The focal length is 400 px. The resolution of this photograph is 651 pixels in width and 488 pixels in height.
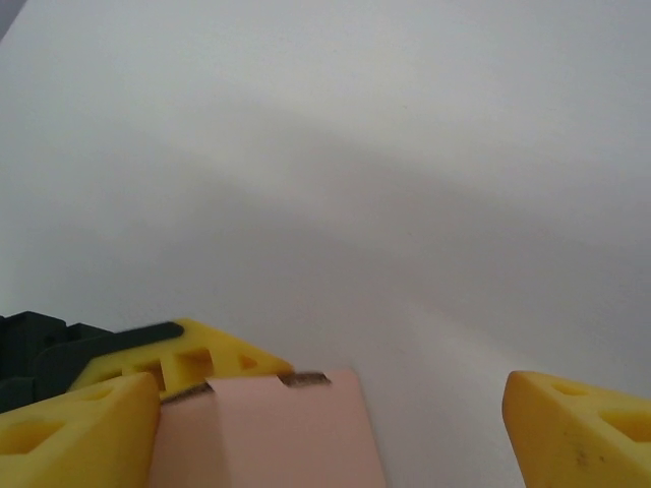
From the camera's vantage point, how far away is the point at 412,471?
16.2 centimetres

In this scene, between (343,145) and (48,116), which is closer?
(343,145)

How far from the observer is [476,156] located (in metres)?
0.187

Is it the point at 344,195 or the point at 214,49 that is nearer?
the point at 344,195

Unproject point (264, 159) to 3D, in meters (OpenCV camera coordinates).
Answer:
(-0.037, -0.050, 0.237)

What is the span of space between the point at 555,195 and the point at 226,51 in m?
0.230

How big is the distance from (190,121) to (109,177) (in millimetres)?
77

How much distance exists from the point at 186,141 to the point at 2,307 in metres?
0.193

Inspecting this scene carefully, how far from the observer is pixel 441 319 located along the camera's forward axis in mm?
173

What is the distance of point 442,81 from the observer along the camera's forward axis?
20.5 cm

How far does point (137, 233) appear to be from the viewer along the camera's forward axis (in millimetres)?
262

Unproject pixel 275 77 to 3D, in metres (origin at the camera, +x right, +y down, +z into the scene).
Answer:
(-0.033, -0.105, 0.251)

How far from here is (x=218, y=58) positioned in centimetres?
27.8

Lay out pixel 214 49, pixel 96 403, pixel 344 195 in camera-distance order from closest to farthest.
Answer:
pixel 96 403
pixel 344 195
pixel 214 49

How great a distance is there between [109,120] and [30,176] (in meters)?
0.091

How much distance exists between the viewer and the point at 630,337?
14.6cm

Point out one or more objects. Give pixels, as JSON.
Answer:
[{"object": "card", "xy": [264, 432]}]

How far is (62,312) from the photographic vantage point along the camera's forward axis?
0.885 ft
